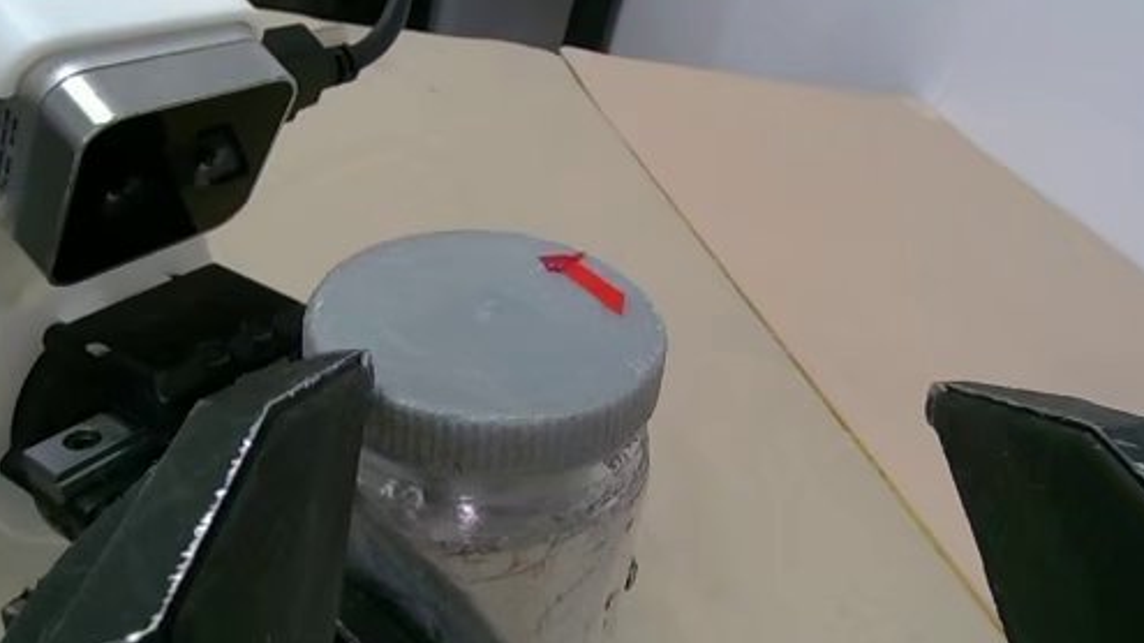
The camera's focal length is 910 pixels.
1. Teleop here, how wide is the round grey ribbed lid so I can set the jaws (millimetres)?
48 mm.
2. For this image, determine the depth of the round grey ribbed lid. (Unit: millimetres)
119 mm.
